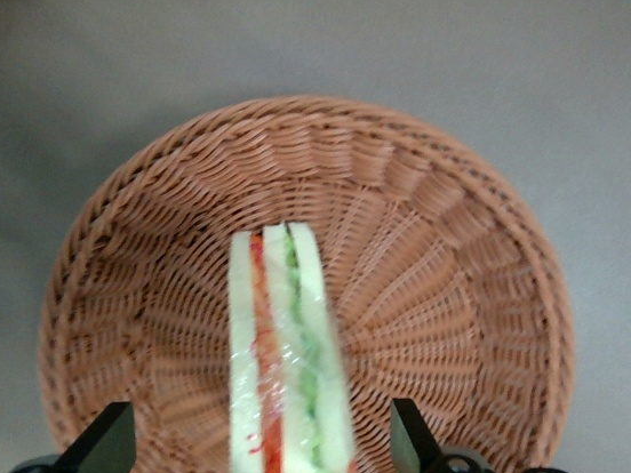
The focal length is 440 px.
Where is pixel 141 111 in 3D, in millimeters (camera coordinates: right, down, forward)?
(-108, -77, 280)

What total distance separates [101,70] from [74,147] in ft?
0.17

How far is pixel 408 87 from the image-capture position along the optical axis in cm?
27.4

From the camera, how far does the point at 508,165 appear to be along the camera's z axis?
277mm

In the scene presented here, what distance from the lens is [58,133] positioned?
0.28 meters

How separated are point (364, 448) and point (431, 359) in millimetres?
75

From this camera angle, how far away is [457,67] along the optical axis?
0.893 ft

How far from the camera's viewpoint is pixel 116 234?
0.24 metres

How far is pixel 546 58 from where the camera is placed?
27.0 centimetres

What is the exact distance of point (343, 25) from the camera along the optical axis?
271 millimetres

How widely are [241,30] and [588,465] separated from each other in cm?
37.1

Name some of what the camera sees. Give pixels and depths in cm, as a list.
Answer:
- round reddish-brown woven wicker basket (436, 262): 27.1 cm
- triangular white-bread sandwich (287, 377): 19.0 cm

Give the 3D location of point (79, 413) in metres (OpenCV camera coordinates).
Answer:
(-0.134, 0.100, 0.248)

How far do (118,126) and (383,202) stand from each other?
0.17 meters

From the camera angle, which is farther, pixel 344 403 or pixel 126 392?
pixel 126 392

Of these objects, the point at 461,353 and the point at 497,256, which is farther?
the point at 461,353

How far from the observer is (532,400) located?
0.809 feet
